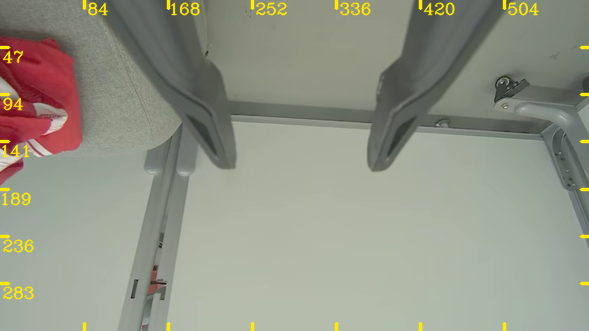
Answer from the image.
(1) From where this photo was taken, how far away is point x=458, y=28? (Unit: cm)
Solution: 6.3
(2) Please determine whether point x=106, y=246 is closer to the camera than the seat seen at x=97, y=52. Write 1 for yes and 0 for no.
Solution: 0
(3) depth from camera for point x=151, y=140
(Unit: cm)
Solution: 47.6
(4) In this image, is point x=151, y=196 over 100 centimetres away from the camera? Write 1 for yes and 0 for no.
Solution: 0
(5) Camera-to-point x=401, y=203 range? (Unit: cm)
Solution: 75.1
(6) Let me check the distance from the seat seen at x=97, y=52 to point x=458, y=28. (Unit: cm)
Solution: 34.9
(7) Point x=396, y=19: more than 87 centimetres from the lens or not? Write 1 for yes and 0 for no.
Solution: 0
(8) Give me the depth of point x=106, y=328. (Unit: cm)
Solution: 58.5
